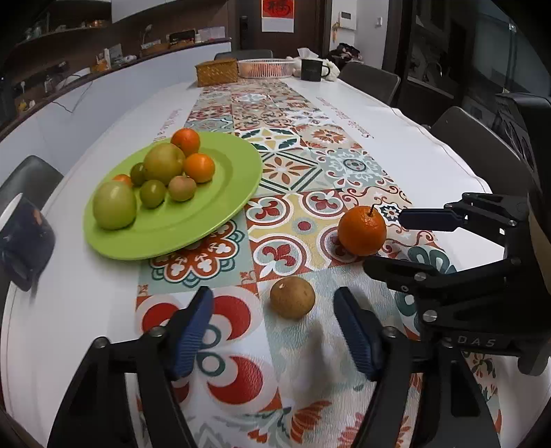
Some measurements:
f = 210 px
**Question:** What's the depth of the loose orange at x=361, y=230 in this frame in cm? Just the number.
**Answer:** 14.8

**Question:** How far off is the loose orange at x=361, y=230 from the loose brown fruit at x=292, y=297 in cm? Just the number.
**Answer:** 7.1

**Question:** Of the loose brown fruit at x=292, y=297 and the spot at x=260, y=194, which one is farther from the camera?
**Answer:** spot at x=260, y=194

**Question:** Find the distance between the green plate at x=219, y=206 and the camera. Use cm. Just the number.
**Answer:** 18.2

**Question:** What's the distance to the spot at x=361, y=328 from the camera position in cm? Just the number.
**Answer:** 7.4

**Question:** What's the depth of the spot at x=304, y=352 in this frame in cm? Just the number.
**Answer:** 11.7

